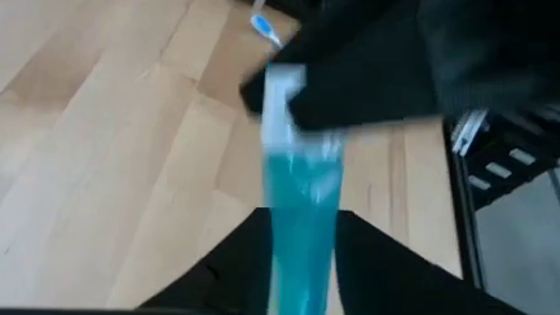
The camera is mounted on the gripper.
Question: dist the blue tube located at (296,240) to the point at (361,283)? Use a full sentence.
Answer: The distance separating the blue tube located at (296,240) and the point at (361,283) is roughly 1.2 inches.

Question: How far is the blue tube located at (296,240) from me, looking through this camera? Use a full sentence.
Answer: Relative to the camera, the blue tube located at (296,240) sits at a depth of 4.3 inches.

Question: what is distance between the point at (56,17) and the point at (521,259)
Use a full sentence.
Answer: The vector from the point at (56,17) to the point at (521,259) has a length of 80.4 inches.

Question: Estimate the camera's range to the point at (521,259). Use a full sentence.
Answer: The camera is separated from the point at (521,259) by 73.7 inches.

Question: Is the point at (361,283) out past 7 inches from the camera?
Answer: No

